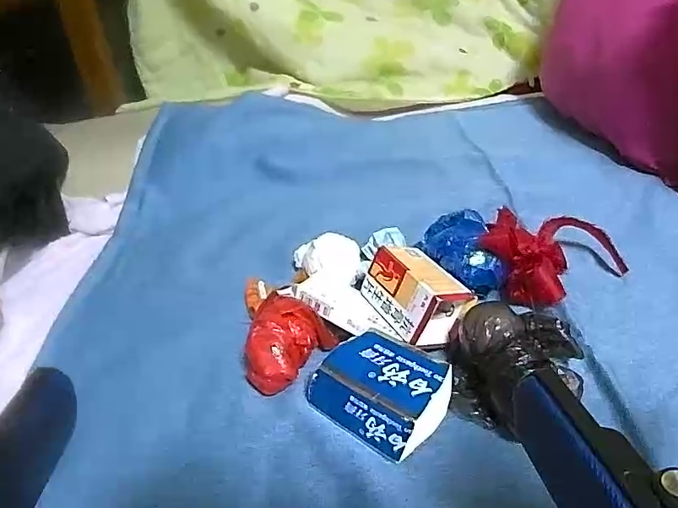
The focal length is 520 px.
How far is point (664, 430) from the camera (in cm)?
26.8
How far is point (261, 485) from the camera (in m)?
0.327
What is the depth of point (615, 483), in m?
0.063
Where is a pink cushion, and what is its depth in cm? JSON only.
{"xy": [623, 54], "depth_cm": 52.4}
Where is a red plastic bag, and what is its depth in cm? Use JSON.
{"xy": [285, 332], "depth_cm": 39.6}
